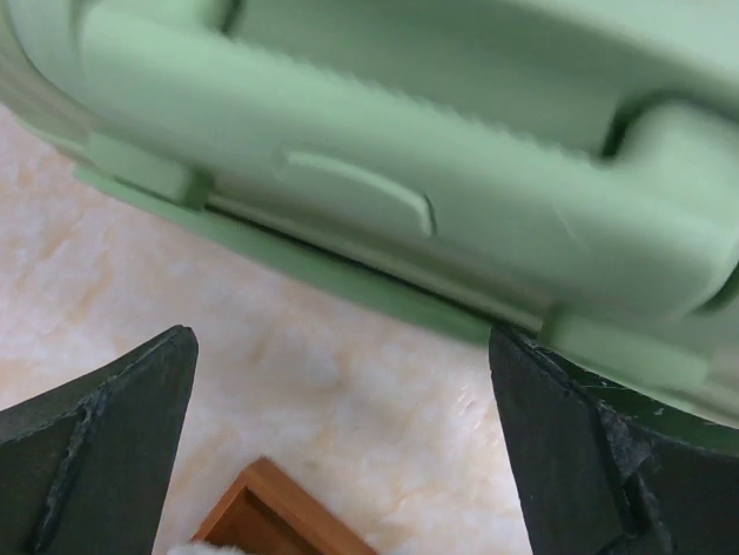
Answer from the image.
<question>Give me the depth of the spot at pixel (x=160, y=463). Measure in metres. Answer in a sentence.</question>
<answer>From the look of it, the spot at pixel (x=160, y=463) is 0.117 m from the camera.</answer>
<question>camera to the wooden tray at (x=282, y=506) distance pls
Measure in metres. Answer in a sentence.</question>
<answer>The wooden tray at (x=282, y=506) is at a depth of 0.276 m.</answer>
<question>delta depth the spot at pixel (x=246, y=245) vs the spot at pixel (x=468, y=148) (metres)? Answer in a sentence.</question>
<answer>The front-to-back separation from the spot at pixel (x=468, y=148) back to the spot at pixel (x=246, y=245) is 0.081 m.</answer>
